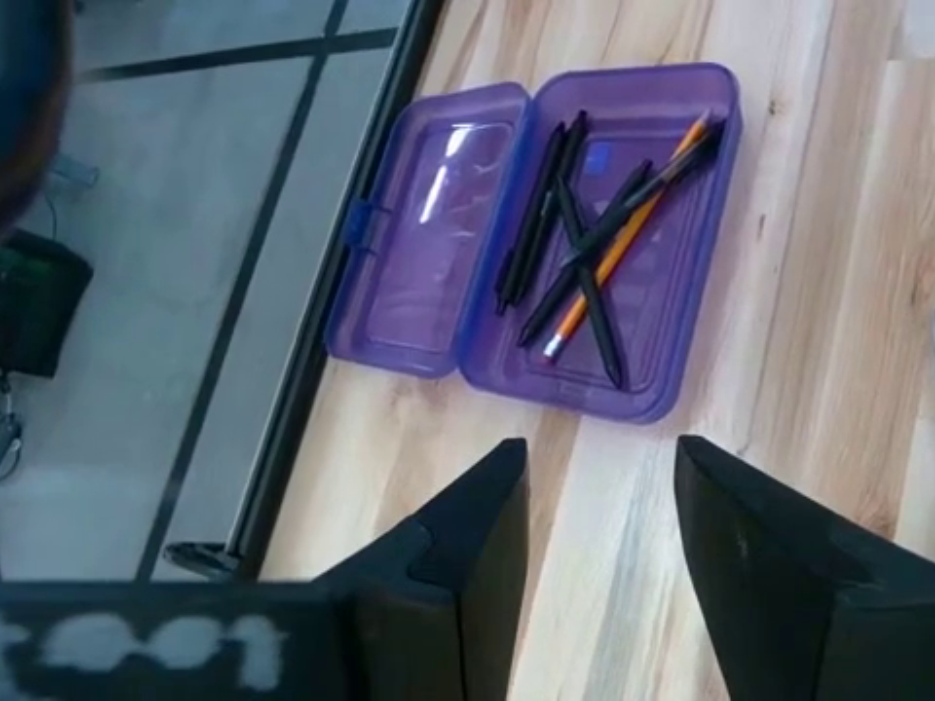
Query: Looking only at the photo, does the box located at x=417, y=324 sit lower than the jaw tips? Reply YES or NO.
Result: NO
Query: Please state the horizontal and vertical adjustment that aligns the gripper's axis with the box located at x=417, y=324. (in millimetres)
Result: left by 107mm; down by 79mm
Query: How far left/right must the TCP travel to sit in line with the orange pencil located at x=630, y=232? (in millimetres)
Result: right by 38mm
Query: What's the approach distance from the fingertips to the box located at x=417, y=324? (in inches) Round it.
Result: 13in
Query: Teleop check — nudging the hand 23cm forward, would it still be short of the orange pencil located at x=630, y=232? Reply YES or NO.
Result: YES
